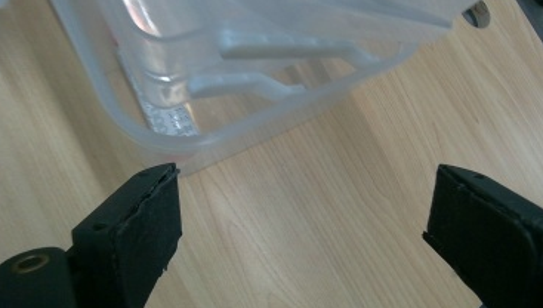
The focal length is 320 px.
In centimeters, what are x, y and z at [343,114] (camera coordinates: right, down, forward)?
(6.5, -3.5, 28.8)

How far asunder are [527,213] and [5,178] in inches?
9.85

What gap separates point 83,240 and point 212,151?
0.179 m

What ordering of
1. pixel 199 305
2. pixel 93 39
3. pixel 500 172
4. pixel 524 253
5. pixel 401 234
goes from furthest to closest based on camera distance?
1. pixel 500 172
2. pixel 401 234
3. pixel 93 39
4. pixel 199 305
5. pixel 524 253

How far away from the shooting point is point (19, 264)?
6.2 centimetres

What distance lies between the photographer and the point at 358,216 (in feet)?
0.874

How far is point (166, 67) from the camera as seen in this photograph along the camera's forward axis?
0.245 metres

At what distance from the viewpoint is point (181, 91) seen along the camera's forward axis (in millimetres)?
244

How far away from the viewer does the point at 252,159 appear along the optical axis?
250 mm

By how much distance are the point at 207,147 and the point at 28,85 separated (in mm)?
123

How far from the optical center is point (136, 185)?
0.083 metres

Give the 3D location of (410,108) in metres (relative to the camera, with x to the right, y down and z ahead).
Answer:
(0.137, -0.044, 0.315)

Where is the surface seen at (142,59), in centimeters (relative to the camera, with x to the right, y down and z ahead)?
(-9.2, -6.7, 23.3)

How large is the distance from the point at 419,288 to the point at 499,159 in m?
0.174

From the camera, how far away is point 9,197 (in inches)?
7.58

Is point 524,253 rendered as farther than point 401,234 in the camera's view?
No

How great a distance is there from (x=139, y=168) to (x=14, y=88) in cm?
9.3

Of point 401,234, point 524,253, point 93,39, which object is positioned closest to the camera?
point 524,253

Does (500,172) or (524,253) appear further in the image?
(500,172)

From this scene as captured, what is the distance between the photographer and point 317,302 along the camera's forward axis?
0.236m

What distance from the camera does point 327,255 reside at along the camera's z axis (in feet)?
0.818

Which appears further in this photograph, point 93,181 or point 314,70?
point 314,70

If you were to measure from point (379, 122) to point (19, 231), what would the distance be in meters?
0.283
